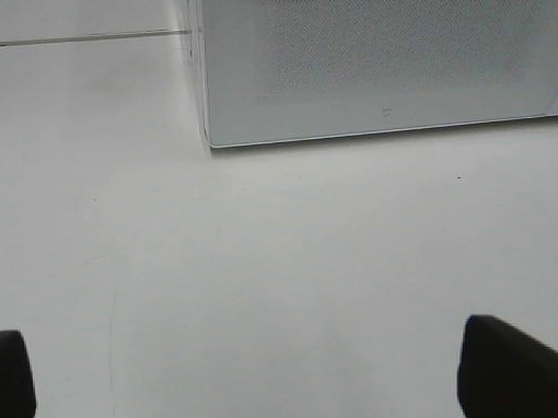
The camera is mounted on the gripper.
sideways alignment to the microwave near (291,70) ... right 44 mm
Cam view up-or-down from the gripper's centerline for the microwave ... up
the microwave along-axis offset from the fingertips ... 391 mm
